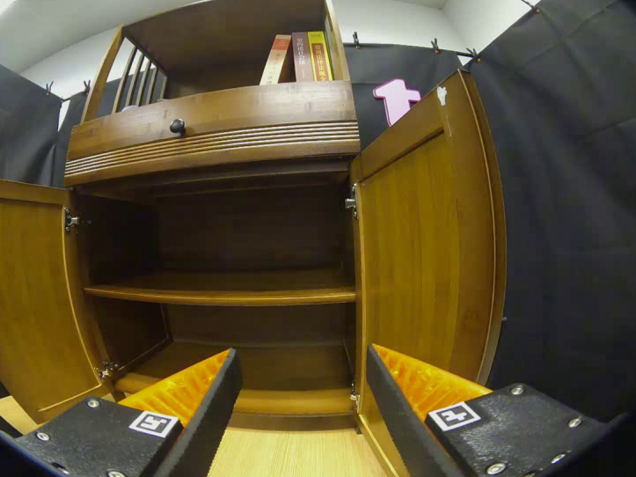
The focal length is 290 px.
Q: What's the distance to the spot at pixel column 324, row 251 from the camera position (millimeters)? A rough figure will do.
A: 865
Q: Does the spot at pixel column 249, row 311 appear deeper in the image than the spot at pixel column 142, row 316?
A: yes
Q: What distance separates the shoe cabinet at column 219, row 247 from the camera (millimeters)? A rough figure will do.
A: 860
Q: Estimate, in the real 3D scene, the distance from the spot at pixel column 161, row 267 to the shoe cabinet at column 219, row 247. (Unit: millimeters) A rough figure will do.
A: 234
